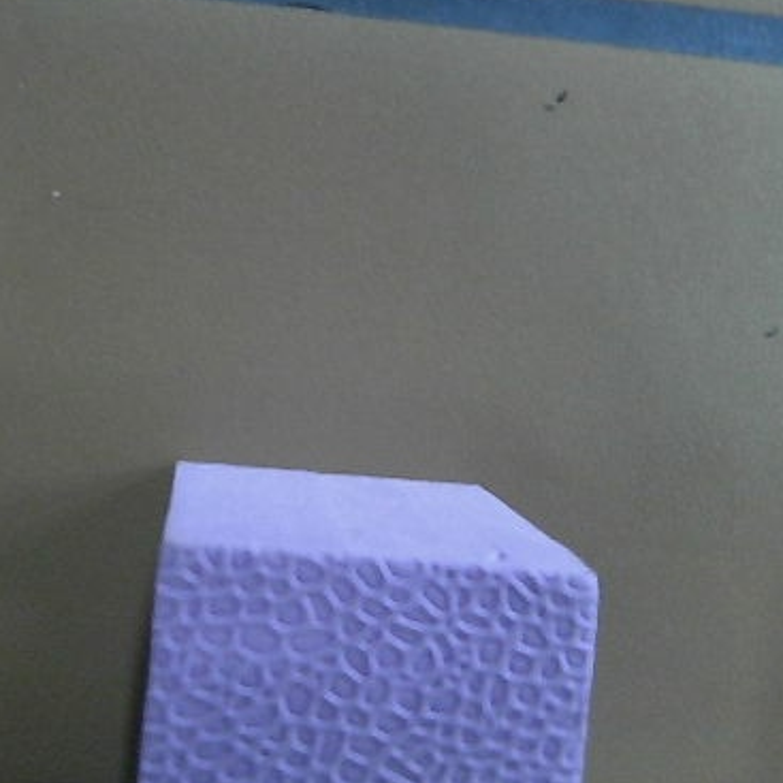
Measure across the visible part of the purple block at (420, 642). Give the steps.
Actual size ≈ 6.0 cm
Edges: (155, 623), (591, 655)
Size in pixels = √((591 - 155)² + (655 - 623)²) = 437 px
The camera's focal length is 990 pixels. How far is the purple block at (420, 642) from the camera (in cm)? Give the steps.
Distance from the camera = focal length × actual size / size in pixels = 990 × 6.0 / 437 = 13.6 cm
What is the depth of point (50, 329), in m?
0.19
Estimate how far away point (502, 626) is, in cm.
13.6
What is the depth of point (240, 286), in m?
0.19
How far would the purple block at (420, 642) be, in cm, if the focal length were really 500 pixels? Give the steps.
Distance from the camera = focal length × actual size / size in pixels = 500 × 6.0 / 437 = 6.9 cm
